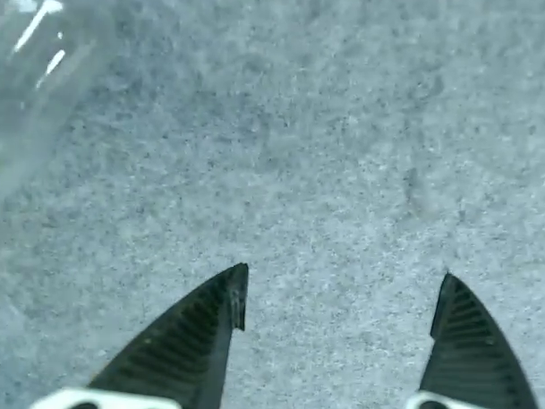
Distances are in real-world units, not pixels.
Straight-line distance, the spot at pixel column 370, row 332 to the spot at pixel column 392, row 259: 44 mm.
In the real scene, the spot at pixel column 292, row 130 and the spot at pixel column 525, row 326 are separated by 164 mm, point to point.
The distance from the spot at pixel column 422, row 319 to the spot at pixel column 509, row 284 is 48 mm.
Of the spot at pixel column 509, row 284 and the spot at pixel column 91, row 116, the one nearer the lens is the spot at pixel column 91, row 116.
